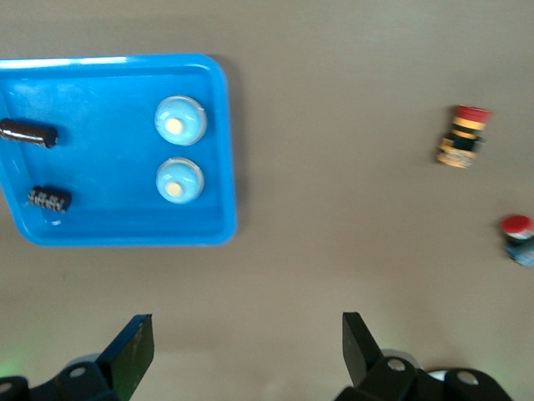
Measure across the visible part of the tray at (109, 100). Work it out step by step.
Physical size ≈ 26.8 cm
Edge pixels: (117, 57), (119, 246)
Size in pixels = √((119 − 117)² + (246 − 57)²) = 189 px
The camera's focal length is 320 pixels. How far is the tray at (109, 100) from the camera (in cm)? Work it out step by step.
Distance from the camera = focal length × physical size ÷ size in pixels = 320 × 26.8 ÷ 189 = 45.4 cm
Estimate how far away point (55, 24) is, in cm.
40.0
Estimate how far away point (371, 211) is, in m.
0.492
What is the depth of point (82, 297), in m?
0.573
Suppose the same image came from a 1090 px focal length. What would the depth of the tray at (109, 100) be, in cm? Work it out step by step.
Distance from the camera = focal length × physical size ÷ size in pixels = 1090 × 26.8 ÷ 189 = 154.6 cm
